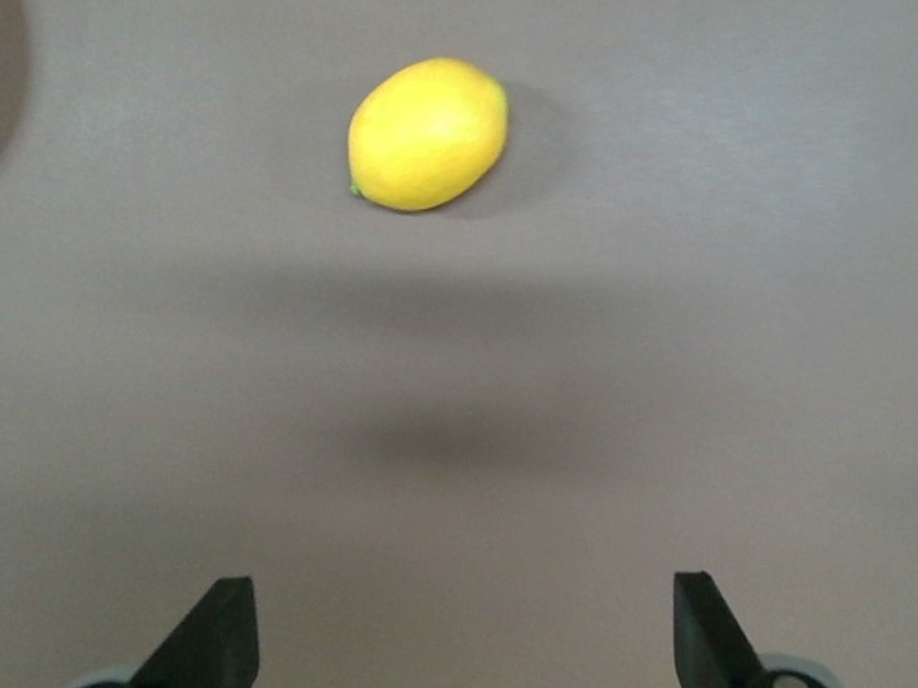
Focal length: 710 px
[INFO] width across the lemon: 0.071 metres
